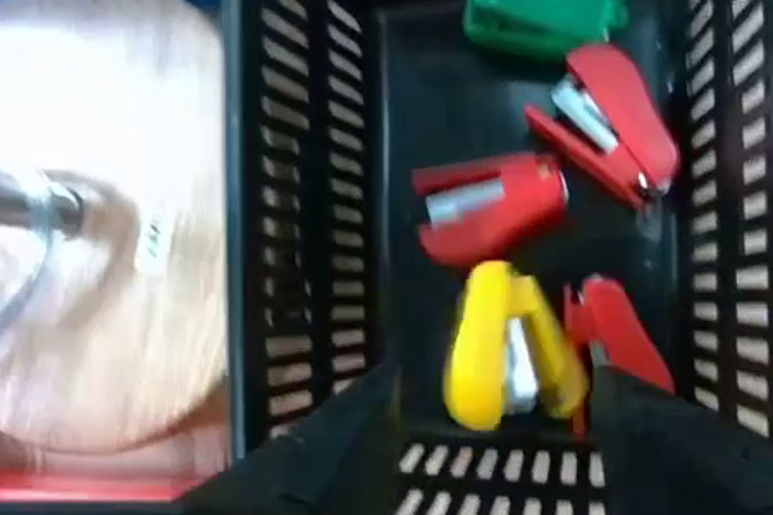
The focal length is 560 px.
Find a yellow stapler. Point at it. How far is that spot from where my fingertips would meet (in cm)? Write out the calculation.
Where the fingertips would meet: pixel (501, 402), depth ~ 11.0 cm
Yellow stapler: pixel (512, 366), depth ~ 13.0 cm
Ahead = object depth - fingertip depth = 13.0 - 11.0 = 2.0 cm
Right of the fingertips ~ 0.4 cm
Down from the fingertips ~ -0.5 cm
Total distance = sqrt(ahead**2 + right**2 + down**2) = sqrt(2.0**2 + 0.4**2 + (-0.5)**2) = 2.1 cm
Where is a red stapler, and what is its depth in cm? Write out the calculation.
Pixel: (627, 155)
Edge pixels: (563, 79), (675, 168)
Apparent span = sqrt((675 - 563)**2 + (168 - 79)**2) = 143 px
True span ~ 3.6 cm
Distance = focal length * true span / apparent span = 560 * 3.6 / 143 = 14.1 cm
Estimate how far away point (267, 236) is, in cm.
12.4
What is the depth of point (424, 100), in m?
0.161
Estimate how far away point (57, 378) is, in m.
0.157
